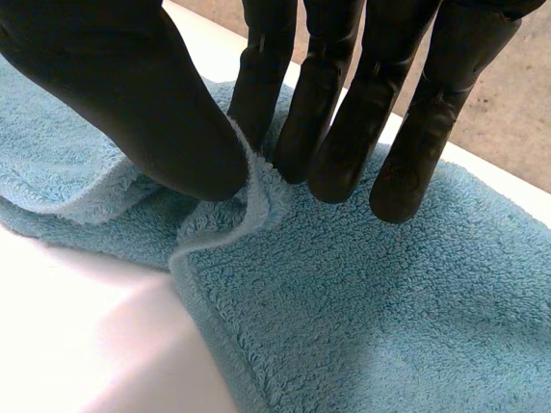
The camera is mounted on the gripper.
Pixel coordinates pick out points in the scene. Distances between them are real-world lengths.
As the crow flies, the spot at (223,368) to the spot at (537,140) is 60.7 cm.
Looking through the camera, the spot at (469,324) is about 16.2 cm away.
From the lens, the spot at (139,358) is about 12.4 cm away.
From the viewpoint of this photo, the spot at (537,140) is 55.4 cm away.
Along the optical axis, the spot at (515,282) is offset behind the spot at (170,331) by 2.6 cm.
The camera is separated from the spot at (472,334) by 16.2 cm.
